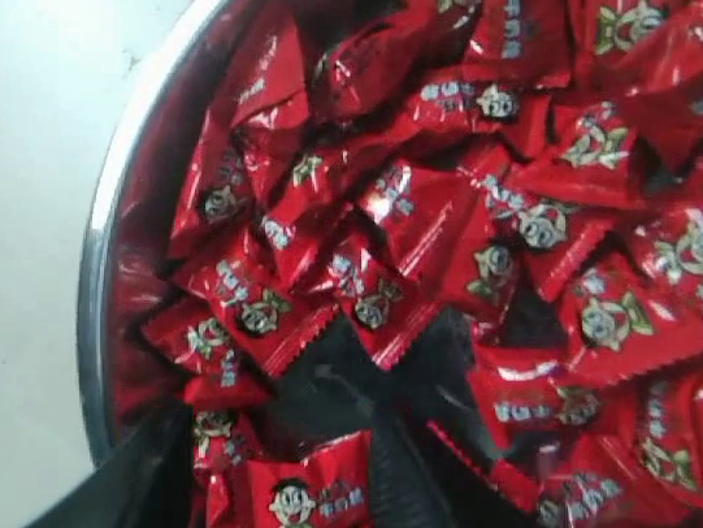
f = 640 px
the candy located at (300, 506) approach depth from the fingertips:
0.039 m.
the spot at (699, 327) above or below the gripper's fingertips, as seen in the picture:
Above.
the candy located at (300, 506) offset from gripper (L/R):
Right 0.005 m.
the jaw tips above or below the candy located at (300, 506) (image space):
Above.
